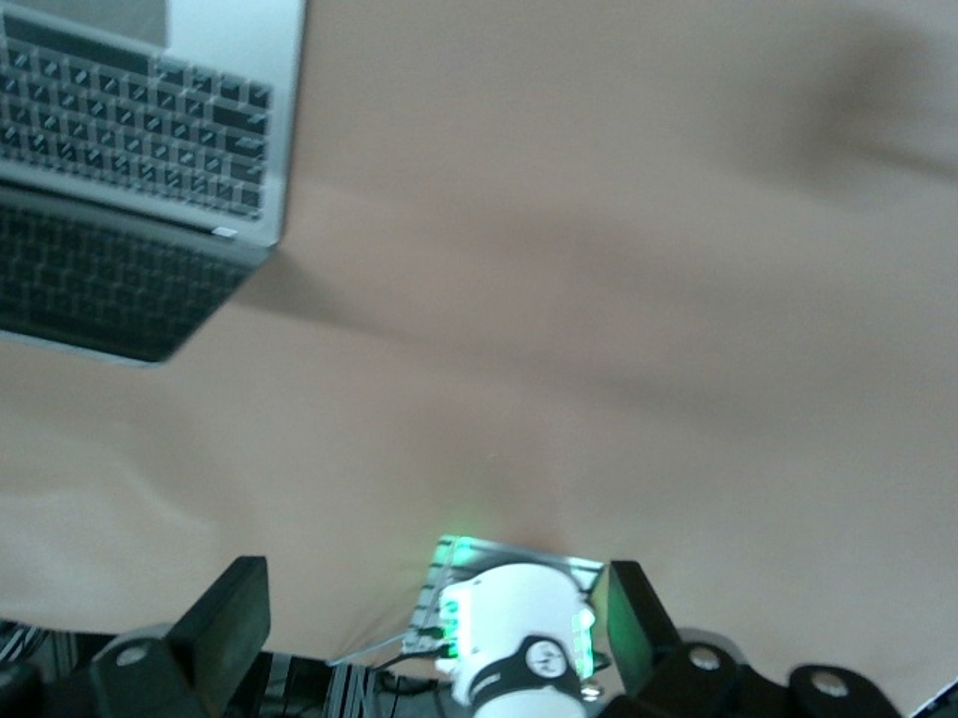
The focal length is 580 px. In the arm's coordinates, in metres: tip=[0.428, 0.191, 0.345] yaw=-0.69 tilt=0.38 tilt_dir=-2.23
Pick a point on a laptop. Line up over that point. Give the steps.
Laptop: pixel (147, 108)
Where the gripper would land: (457, 227)
Error right in the image: about -0.221 m
Error up in the image: about 0.095 m
Image right, in the arm's axes = (cos(yaw), sin(yaw)) = (cos(-0.69), sin(-0.69)) = (0.771, -0.637)
Image up, in the arm's axes = (-sin(yaw), cos(yaw)) = (0.637, 0.771)
Move = error right * image right + error up * image up = -0.221 * (0.771, -0.637) + 0.095 * (0.637, 0.771) = (-0.110, 0.214) m
New position = tip + move = (0.428, 0.191) + (-0.110, 0.214) = (0.318, 0.405) m
Distance to move = sqrt((-0.110)^2 + 0.214^2) = 0.241 m
Lined up before the move (within 0.02 m)? 0.241 >= 0.02, so no
